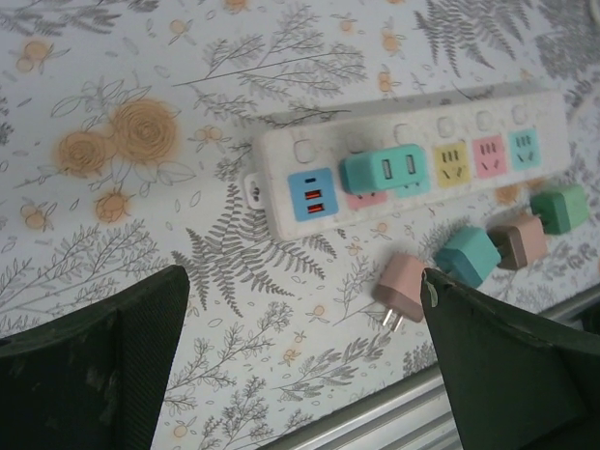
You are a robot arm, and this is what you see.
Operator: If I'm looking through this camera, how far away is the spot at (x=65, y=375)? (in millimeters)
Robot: About 75 mm.
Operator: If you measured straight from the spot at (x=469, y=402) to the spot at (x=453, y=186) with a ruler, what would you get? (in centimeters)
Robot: About 23.9 cm.
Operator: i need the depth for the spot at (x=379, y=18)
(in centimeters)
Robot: About 31.8 cm.
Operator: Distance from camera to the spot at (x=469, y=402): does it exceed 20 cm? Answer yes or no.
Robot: No.
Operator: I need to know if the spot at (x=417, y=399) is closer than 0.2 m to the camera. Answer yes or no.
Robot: No.
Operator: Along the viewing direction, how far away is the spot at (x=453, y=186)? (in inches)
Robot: About 12.3 in.
